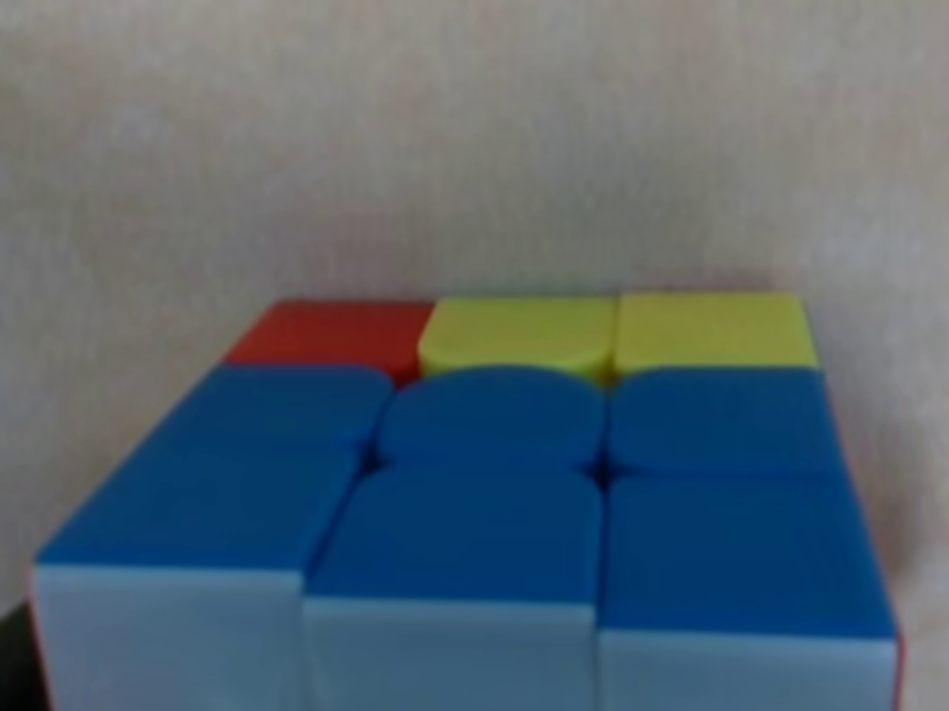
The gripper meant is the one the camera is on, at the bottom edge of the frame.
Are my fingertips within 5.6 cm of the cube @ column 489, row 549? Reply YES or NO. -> YES
